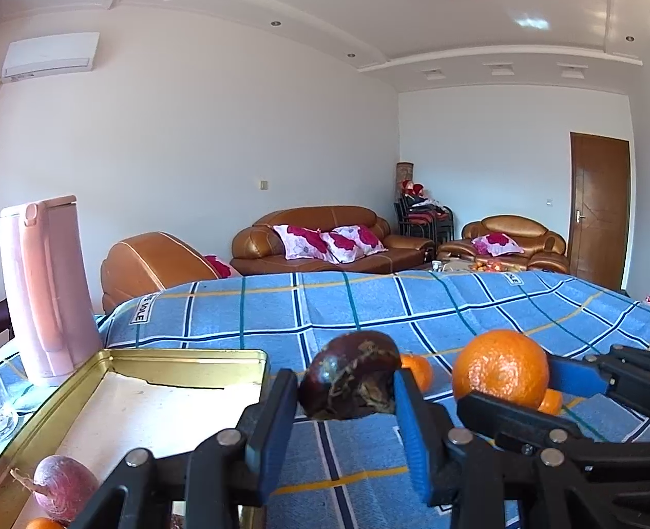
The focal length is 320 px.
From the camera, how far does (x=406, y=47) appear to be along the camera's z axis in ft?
9.943

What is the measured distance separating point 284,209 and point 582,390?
3.181 m

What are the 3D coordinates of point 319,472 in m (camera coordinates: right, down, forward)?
(-0.006, 0.147, 0.188)

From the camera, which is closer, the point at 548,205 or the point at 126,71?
the point at 126,71

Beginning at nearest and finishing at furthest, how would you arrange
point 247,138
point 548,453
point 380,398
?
point 548,453
point 380,398
point 247,138

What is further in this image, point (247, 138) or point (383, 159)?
point (383, 159)

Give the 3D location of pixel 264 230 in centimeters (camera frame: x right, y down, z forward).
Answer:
(-52.7, -30.5, 270.4)

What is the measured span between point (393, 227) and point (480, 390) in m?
4.393

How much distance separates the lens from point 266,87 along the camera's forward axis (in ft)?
9.076

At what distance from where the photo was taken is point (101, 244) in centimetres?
191.6

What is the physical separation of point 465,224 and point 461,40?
251.1cm

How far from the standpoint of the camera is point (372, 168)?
13.594ft

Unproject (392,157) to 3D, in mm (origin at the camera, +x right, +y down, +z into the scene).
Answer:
(978, -1619, 4451)

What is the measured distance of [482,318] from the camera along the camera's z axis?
1.375 ft

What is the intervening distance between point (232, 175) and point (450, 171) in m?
3.021

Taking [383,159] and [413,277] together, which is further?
[383,159]

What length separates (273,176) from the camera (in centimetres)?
302.7

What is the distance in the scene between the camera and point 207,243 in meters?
2.600

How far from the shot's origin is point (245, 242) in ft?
8.699

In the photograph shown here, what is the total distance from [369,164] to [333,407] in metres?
4.270

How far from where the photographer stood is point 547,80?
2849mm

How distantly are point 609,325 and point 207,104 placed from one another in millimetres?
2934

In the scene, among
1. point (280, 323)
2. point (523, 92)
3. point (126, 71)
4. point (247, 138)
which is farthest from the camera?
point (523, 92)
